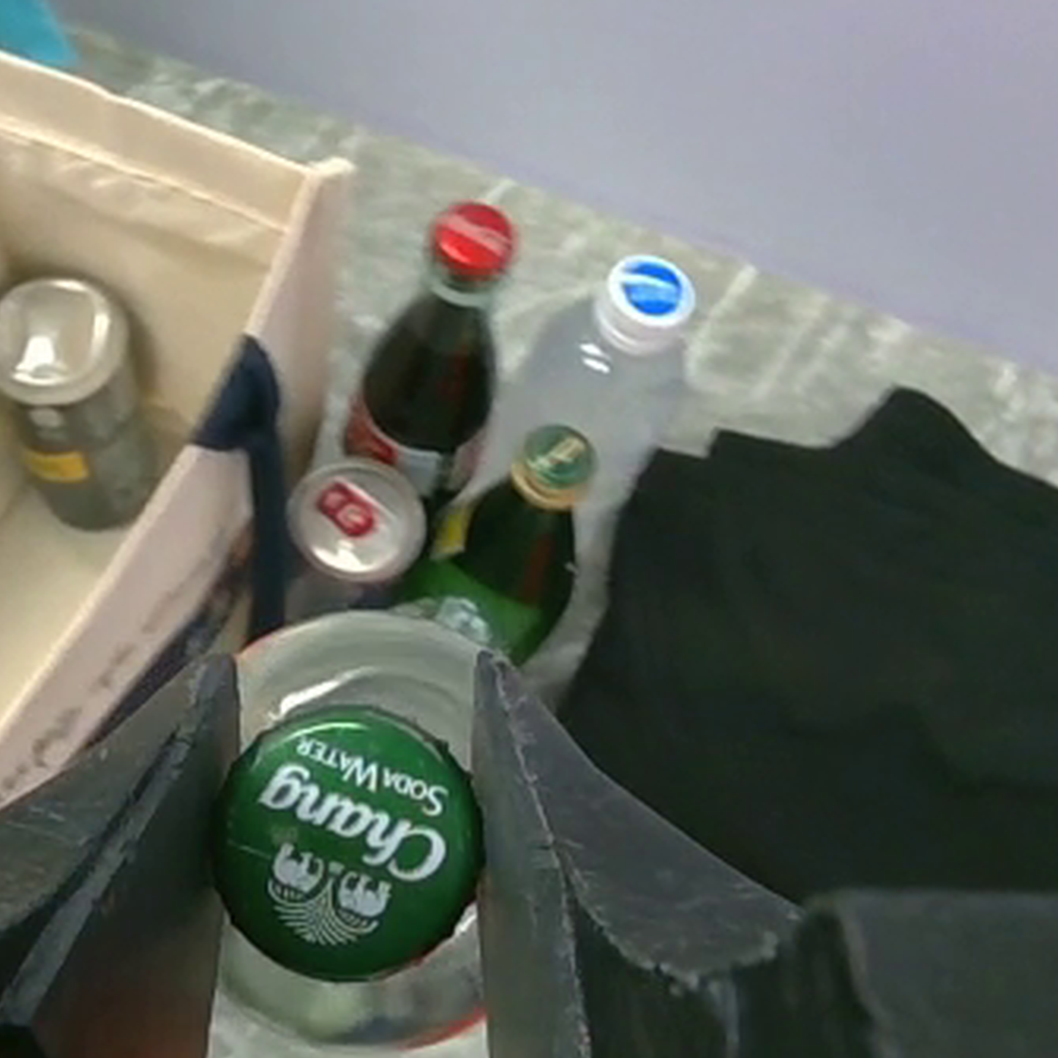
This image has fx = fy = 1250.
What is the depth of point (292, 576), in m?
0.491
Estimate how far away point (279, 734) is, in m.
0.127
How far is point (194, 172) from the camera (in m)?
0.385
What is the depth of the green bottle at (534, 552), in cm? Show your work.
True span ~ 5.2 cm
Edges: (467, 506), (573, 579)
Apparent span = sqrt((573 - 467)**2 + (579 - 506)**2) = 129 px
Distance = focal length * true span / apparent span = 1250 * 5.2 / 129 = 50.4 cm
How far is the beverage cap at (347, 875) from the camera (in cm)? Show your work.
True span ~ 2.7 cm
Edges: (347, 709), (347, 980)
Apparent span = 980 - 709 = 271 px
Distance = focal length * true span / apparent span = 1250 * 2.7 / 271 = 12.5 cm
